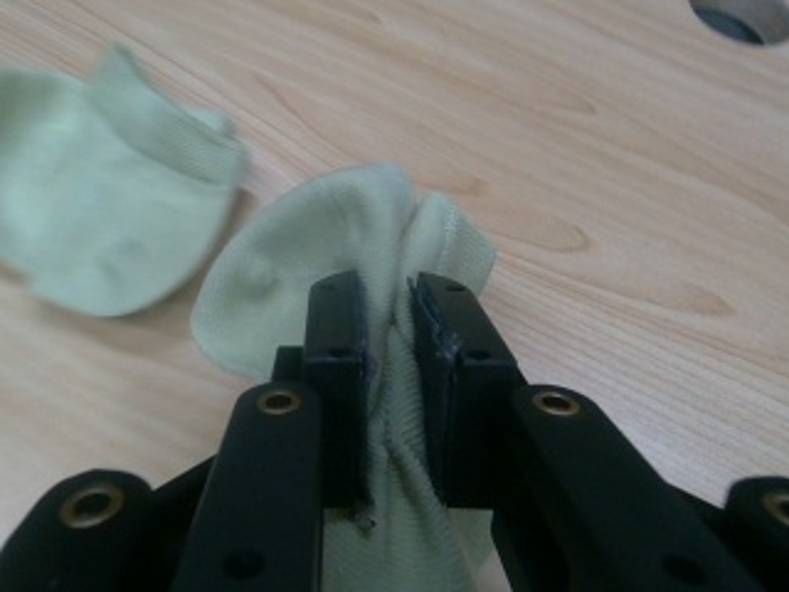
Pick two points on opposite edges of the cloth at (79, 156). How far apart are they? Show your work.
True size ≈ 7.3 cm
Edge pixels: (7, 262), (137, 73)
Size in pixels = √((137 − 7)² + (262 − 73)²) = 229 px
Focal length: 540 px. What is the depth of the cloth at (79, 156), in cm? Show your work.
Distance from the camera = focal length × true size / size in pixels = 540 × 7.3 / 229 = 17.2 cm
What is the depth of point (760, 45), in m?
0.242
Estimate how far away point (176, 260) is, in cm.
15.8
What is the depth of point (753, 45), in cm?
24.1
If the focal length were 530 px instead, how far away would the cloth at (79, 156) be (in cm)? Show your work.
Distance from the camera = focal length × true size / size in pixels = 530 × 7.3 / 229 = 16.9 cm
